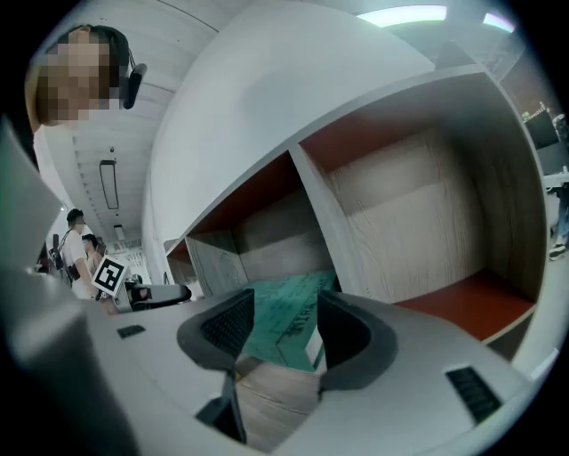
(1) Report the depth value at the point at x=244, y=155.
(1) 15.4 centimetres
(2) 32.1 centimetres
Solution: 2
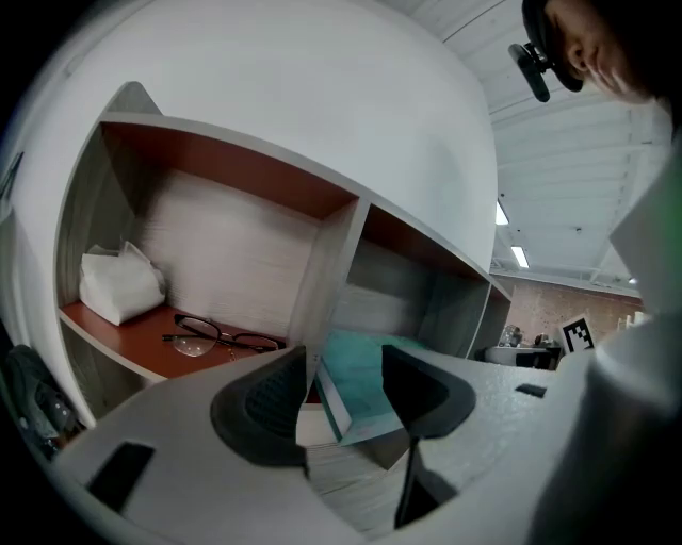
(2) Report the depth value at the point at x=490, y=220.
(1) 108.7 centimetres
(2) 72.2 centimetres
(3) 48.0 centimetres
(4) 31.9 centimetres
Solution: 3
